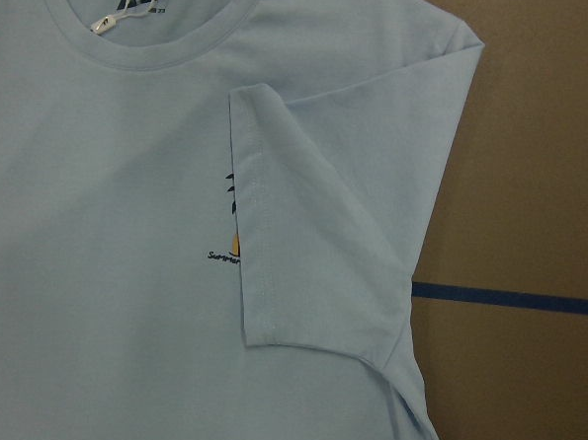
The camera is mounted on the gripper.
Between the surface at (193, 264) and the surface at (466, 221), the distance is 19.2 centimetres.
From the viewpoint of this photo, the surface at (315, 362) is 31.2 centimetres away.
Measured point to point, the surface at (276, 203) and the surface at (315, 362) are 11.2 centimetres apart.
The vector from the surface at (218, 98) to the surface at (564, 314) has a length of 28.0 centimetres.
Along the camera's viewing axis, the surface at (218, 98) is 33.3 centimetres out.
